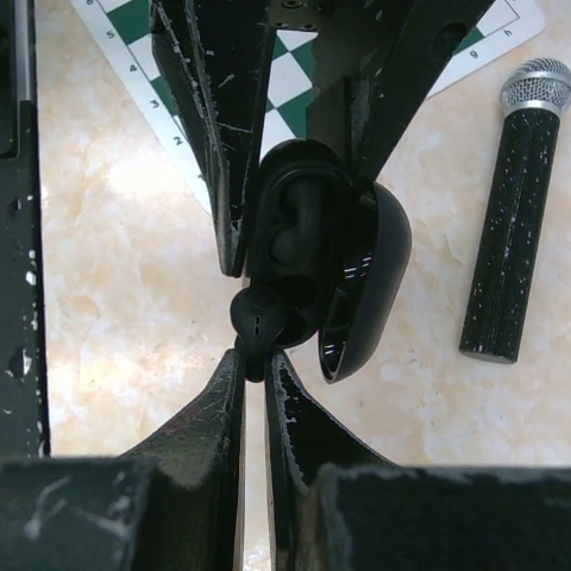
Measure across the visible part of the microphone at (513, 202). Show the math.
True size ~ 22.3 cm
Edges: (480, 358), (545, 59)
Apparent size = sqrt((545 - 480)**2 + (358 - 59)**2) = 306 px
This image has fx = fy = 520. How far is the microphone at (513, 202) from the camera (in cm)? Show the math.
Depth = focal length * true size / apparent size = 520 * 22.3 / 306 = 37.9 cm
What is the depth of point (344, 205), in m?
0.129
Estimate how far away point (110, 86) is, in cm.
41.2
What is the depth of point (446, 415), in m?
0.369
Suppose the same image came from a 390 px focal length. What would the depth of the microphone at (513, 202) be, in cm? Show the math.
Depth = focal length * true size / apparent size = 390 * 22.3 / 306 = 28.4 cm
